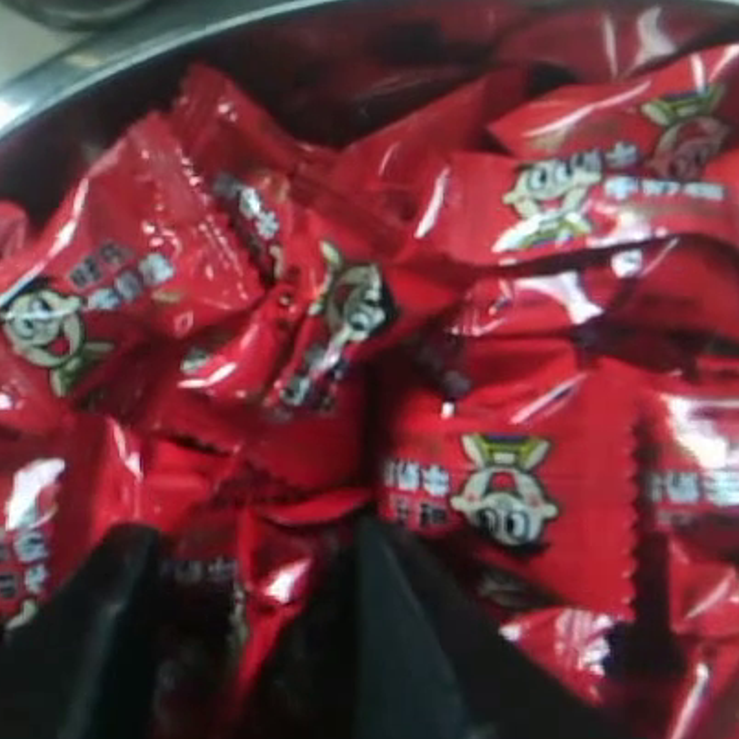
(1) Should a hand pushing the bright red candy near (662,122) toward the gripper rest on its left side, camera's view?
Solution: no
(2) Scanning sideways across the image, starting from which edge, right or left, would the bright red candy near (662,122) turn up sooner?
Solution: right
